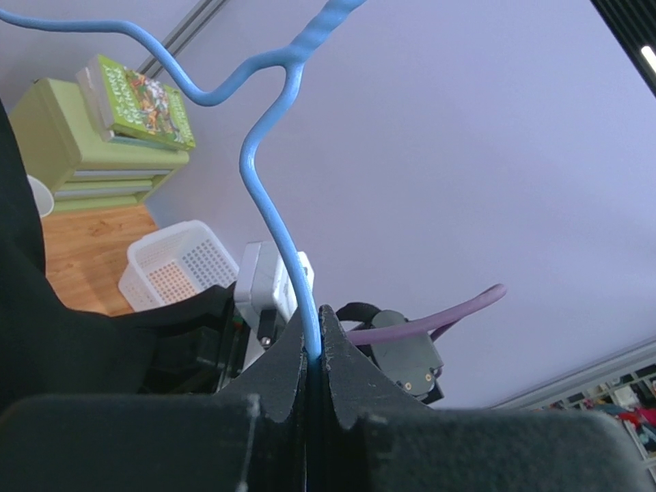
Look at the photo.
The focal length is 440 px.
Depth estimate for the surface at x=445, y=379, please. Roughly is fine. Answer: 36 inches.
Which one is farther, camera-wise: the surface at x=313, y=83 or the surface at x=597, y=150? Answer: The surface at x=313, y=83.
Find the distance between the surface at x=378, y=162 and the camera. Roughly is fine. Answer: 35 inches.
